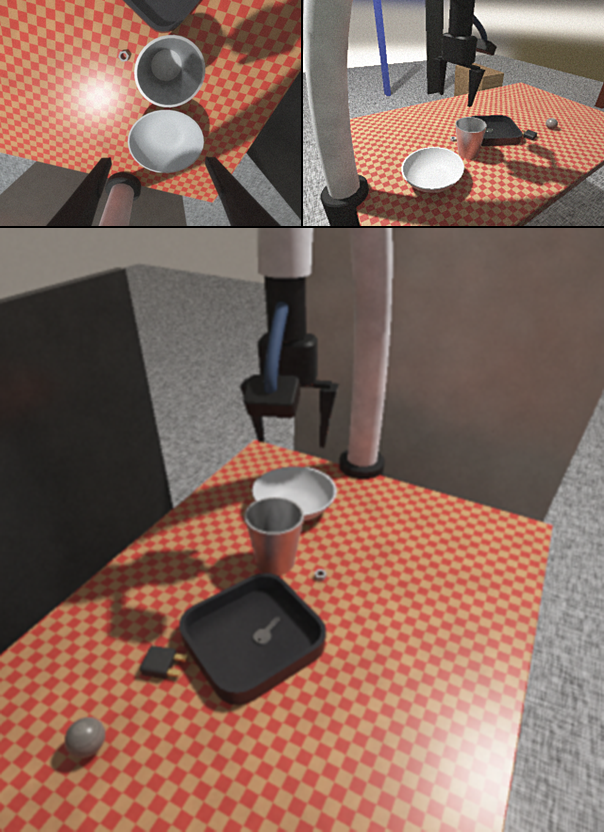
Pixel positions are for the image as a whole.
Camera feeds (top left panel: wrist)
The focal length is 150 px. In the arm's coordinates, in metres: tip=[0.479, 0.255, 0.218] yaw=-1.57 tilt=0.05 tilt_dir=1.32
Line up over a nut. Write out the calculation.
Nut: pixel (121, 57)
Going straight down, the gripper lands at: (159, 96)
Gap right in the picture ≈ -0.066 m
Gap up in the picture ≈ 0.072 m
Picture right, in the arm's axes = (cos(yaw), sin(yaw)) = (cos(-1.57), sin(-1.57)) = (0.001, -1.000)
Picture up, in the arm's axes = (-sin(yaw), cos(yaw)) = (1.000, 0.001)
Move = gap right × picture right + gap up × picture up = -0.066 × (0.001, -1.000) + 0.072 × (1.000, 0.001) = (0.072, 0.066) m
New position = tip + move = (0.479, 0.255) + (0.072, 0.066) = (0.551, 0.321) m
Length of the move = √(0.072² + 0.066²) = 0.098 m
Lined up already (within 0.02 m)? 0.098 ≥ 0.02, so no
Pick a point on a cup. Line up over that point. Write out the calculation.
Cup: pixel (169, 70)
Going straight down, the gripper lands at: (159, 96)
Gap right in the picture ≈ 0.019 m
Gap up in the picture ≈ 0.048 m
Picture right, in the arm's axes = (cos(yaw), sin(yaw)) = (cos(-1.57), sin(-1.57)) = (0.001, -1.000)
Picture up, in the arm's axes = (-sin(yaw), cos(yaw)) = (1.000, 0.001)
Move = gap right × picture right + gap up × picture up = 0.019 × (0.001, -1.000) + 0.048 × (1.000, 0.001) = (0.048, -0.019) m
New position = tip + move = (0.479, 0.255) + (0.048, -0.019) = (0.527, 0.236) m
Length of the move = √(0.048² + (-0.019)²) = 0.052 m
Lined up already (within 0.02 m)? 0.052 ≥ 0.02, so no
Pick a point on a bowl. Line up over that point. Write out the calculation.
Bowl: pixel (165, 141)
Going straight down, the gripper lands at: (159, 96)
Gap right in the picture ≈ 0.015 m
Gap up in the picture ≈ -0.100 m
Picture right, in the arm's axes = (cos(yaw), sin(yaw)) = (cos(-1.57), sin(-1.57)) = (0.001, -1.000)
Picture up, in the arm's axes = (-sin(yaw), cos(yaw)) = (1.000, 0.001)
Move = gap right × picture right + gap up × picture up = 0.015 × (0.001, -1.000) + (-0.100) × (1.000, 0.001) = (-0.100, -0.015) m
New position = tip + move = (0.479, 0.255) + (-0.100, -0.015) = (0.379, 0.240) m
Length of the move = √((-0.100)² + (-0.015)²) = 0.101 m
Lined up already (within 0.02 m)? 0.101 ≥ 0.02, so no
